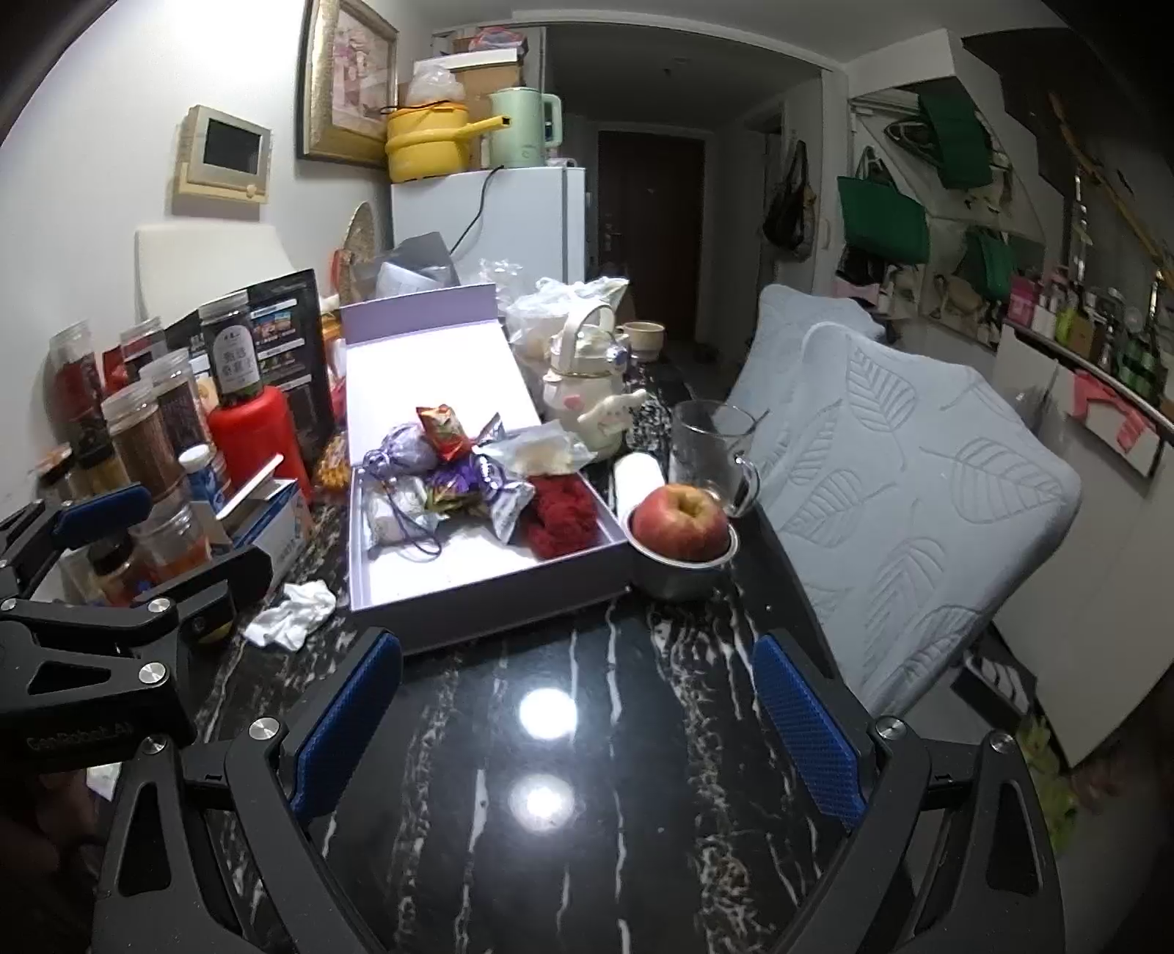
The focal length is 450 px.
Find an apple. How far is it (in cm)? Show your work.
Location: (680, 521)
Opposite edges: (630, 515), (729, 529)
Size in the image = sqrt((729 - 630)**2 + (529 - 515)**2) = 100 px
Actual size ~ 7.9 cm
Distance = focal length * actual size / size in the image = 450 * 7.9 / 100 = 35.5 cm
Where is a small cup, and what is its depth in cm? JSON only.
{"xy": [644, 337], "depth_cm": 88.6}
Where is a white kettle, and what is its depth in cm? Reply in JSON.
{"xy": [587, 382], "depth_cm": 49.3}
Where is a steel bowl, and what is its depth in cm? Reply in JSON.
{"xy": [678, 577], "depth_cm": 33.7}
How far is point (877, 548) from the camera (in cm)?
41.7
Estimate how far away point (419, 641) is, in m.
0.32
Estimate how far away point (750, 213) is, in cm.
258.4
